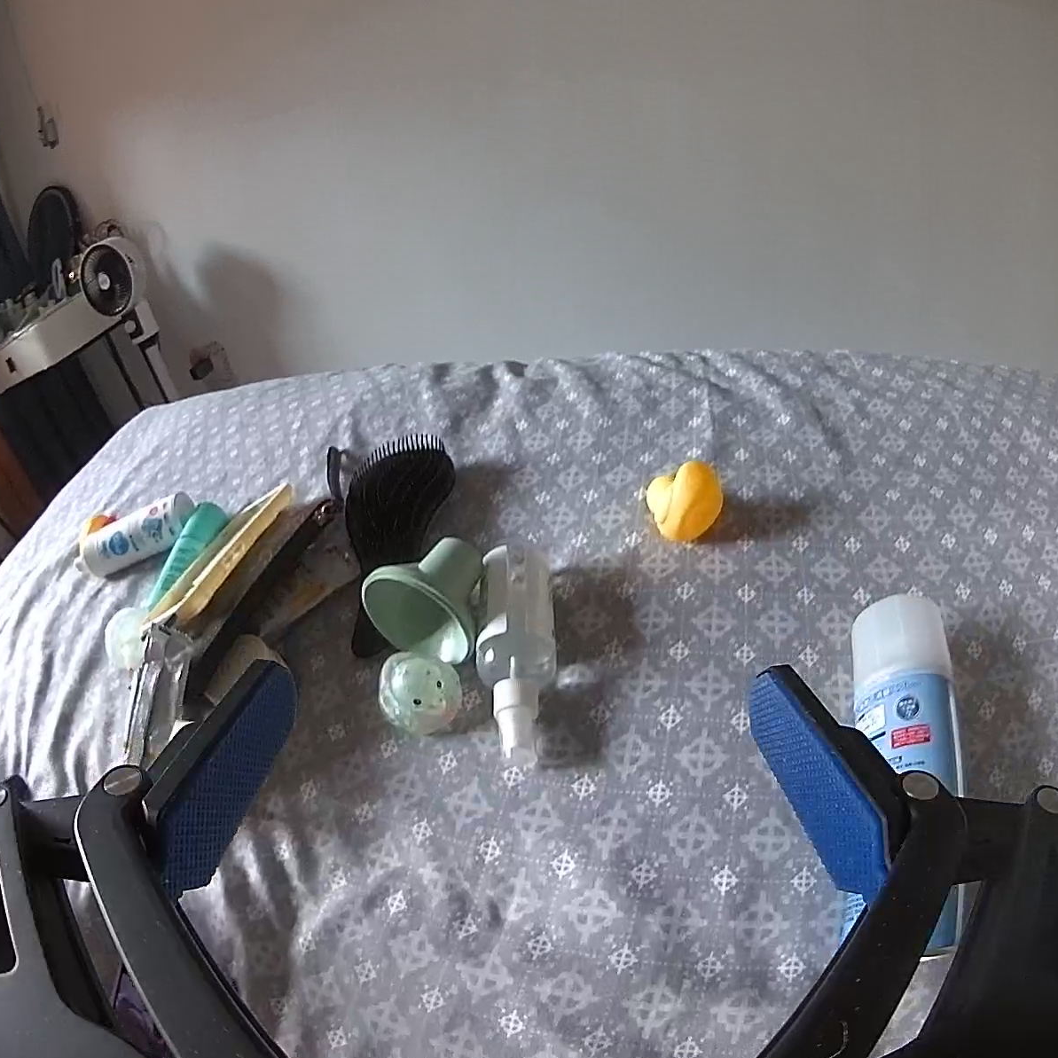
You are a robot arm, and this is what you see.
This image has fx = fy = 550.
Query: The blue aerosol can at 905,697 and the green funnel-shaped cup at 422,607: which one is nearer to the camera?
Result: blue aerosol can
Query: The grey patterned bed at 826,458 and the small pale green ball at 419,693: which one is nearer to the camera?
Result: small pale green ball
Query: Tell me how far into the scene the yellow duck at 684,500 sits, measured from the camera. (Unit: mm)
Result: 272
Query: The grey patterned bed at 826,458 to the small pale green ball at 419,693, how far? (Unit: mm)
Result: 278
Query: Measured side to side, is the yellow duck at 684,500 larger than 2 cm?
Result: Yes.
